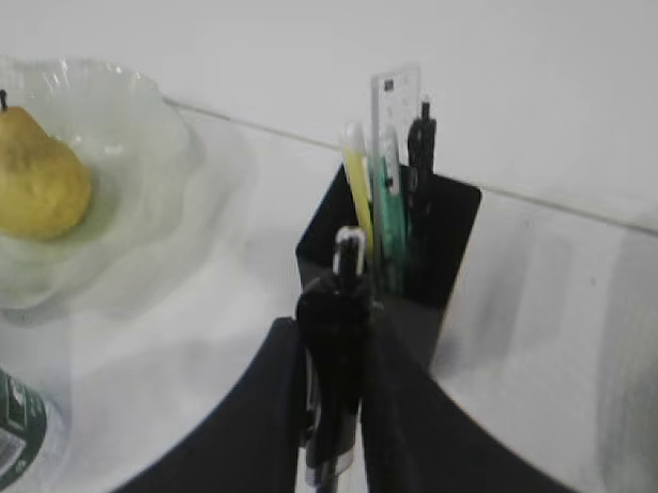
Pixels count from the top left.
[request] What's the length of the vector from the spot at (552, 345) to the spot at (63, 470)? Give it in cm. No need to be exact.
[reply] Roughly 29 centimeters
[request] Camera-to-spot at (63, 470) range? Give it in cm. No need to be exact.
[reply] Roughly 30 centimeters
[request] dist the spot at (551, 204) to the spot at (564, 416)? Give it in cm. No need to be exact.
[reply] Roughly 15 centimeters
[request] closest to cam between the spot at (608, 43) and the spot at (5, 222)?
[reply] The spot at (5, 222)
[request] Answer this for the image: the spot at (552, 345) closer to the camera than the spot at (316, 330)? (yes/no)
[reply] No
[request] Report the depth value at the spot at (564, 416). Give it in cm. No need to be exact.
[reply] Roughly 30 centimeters
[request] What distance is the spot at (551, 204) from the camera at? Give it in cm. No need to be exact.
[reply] Roughly 38 centimeters
